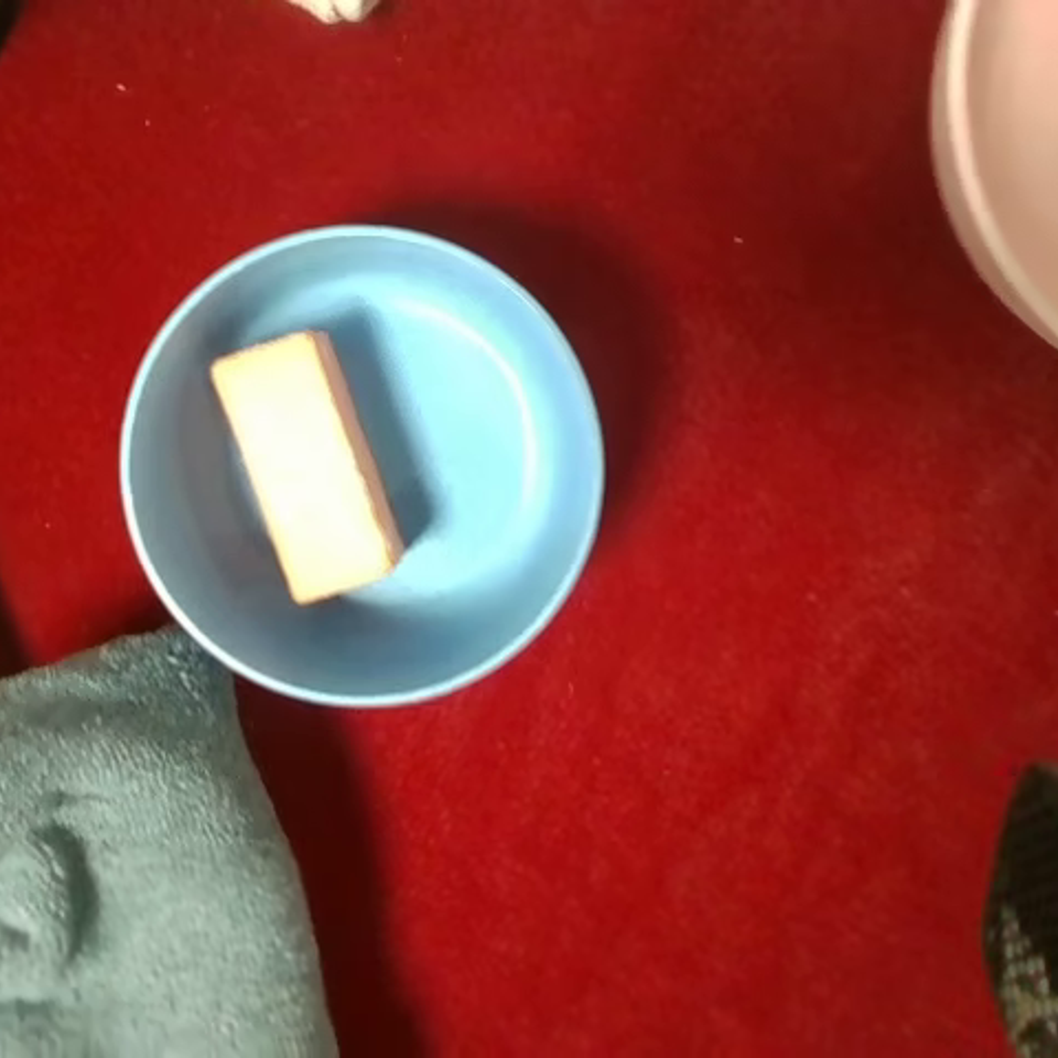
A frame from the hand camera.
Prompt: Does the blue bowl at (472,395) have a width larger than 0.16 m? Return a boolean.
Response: false

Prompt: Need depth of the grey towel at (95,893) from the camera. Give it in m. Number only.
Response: 0.320

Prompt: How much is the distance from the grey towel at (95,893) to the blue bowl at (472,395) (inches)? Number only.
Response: 6.3

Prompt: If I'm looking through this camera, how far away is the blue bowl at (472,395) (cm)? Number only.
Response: 36.6

